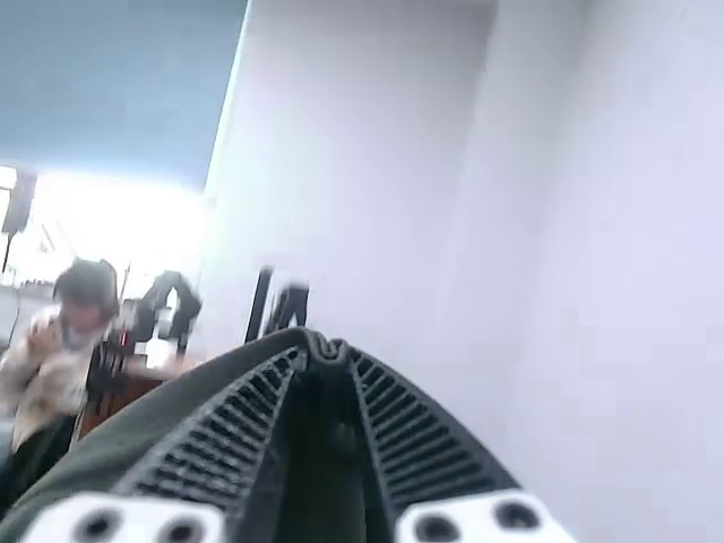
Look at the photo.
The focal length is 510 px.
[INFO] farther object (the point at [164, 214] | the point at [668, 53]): the point at [164, 214]
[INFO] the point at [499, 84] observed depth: 154 cm
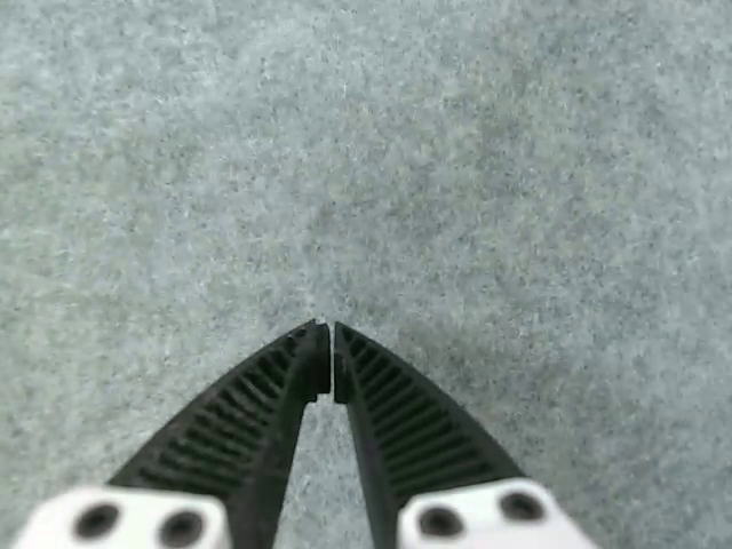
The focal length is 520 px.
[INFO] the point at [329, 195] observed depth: 15 cm
